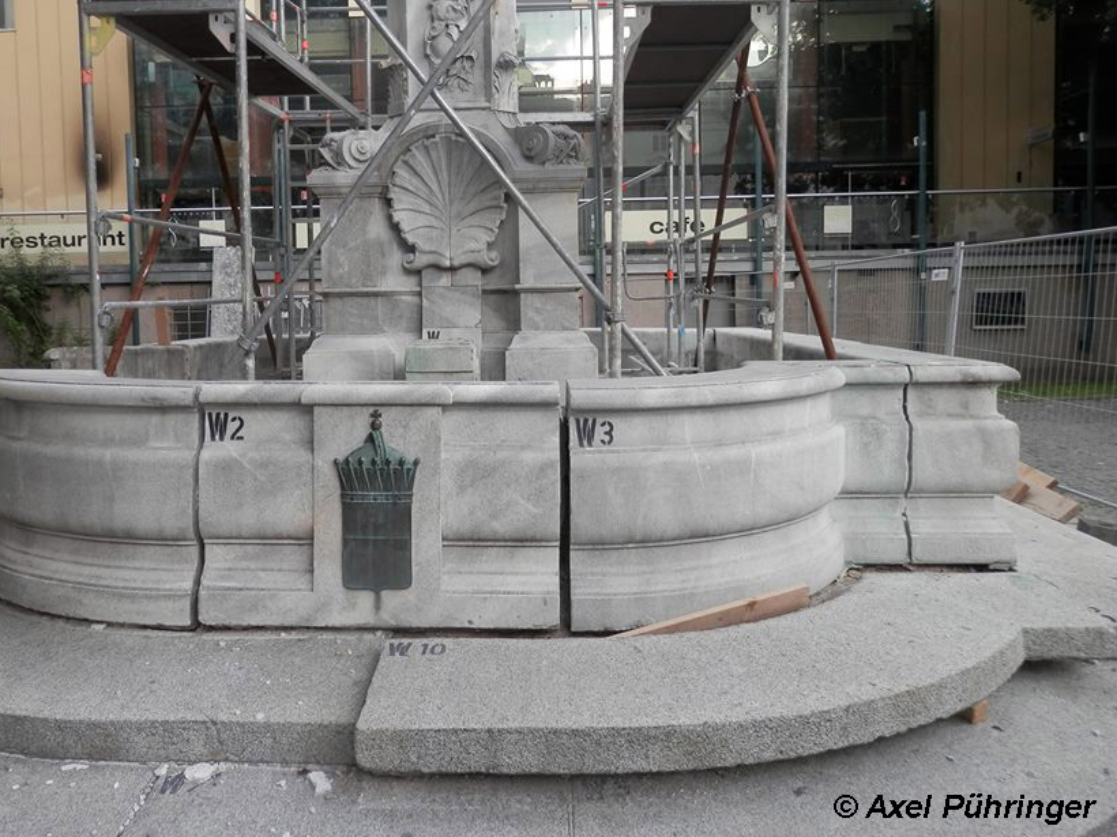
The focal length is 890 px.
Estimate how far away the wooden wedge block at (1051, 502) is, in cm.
541.6
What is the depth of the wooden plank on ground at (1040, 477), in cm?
593.4
